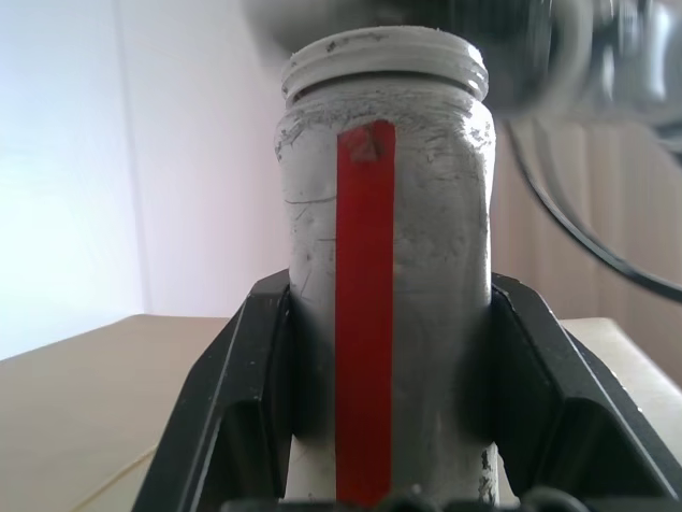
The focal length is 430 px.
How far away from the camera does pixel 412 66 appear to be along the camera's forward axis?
6.7 centimetres

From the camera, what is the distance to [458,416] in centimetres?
7.1

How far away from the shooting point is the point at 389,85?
6.7 centimetres

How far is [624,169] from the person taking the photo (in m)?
0.827

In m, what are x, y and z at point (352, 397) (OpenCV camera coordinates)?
(0.002, 0.023, 0.069)

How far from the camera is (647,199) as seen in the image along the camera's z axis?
2.753ft

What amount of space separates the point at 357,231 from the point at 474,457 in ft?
0.149

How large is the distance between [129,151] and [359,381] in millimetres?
846

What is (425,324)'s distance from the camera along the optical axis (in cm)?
6.8

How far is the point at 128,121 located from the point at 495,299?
85.3 cm

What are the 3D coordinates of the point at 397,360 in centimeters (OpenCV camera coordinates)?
(0.9, 1.7, 6.7)

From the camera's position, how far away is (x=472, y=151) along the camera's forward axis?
7.0 centimetres

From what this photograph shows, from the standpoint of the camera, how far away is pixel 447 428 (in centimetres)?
7.1

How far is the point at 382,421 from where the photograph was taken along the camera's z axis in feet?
0.224

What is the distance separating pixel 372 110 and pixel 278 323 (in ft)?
0.124

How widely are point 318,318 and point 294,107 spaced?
38mm

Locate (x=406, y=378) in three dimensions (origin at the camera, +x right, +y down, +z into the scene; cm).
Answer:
(1.1, 2.0, 6.8)

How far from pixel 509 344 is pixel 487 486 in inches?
1.16
